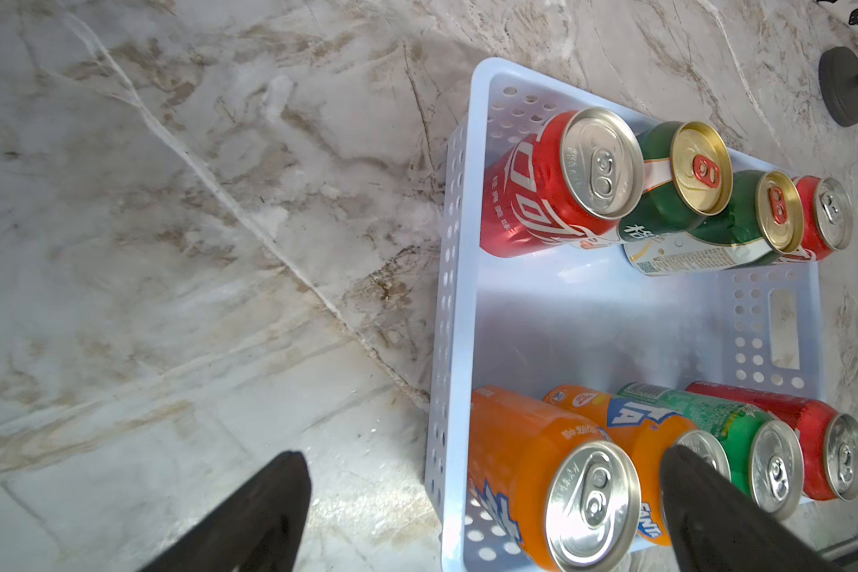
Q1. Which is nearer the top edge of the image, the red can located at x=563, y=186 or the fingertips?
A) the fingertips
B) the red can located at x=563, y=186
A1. B

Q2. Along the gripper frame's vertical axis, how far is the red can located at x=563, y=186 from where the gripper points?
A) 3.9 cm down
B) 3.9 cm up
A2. B

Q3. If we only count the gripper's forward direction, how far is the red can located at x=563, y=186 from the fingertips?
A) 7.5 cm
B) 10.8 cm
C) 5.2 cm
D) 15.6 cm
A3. B

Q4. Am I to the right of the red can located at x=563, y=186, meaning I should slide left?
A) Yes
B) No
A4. B

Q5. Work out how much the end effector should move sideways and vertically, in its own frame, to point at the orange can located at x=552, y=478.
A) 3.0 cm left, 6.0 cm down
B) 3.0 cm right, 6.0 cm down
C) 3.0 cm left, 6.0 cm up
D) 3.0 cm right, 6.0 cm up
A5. B

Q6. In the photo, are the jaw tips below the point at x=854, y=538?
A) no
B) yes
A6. A

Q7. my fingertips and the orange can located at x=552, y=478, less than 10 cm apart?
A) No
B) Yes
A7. B

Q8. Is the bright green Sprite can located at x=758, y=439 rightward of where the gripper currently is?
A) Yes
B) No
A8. A

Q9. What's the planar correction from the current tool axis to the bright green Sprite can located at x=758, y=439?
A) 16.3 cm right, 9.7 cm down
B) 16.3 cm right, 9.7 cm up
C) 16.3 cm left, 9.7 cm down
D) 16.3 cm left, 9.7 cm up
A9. A

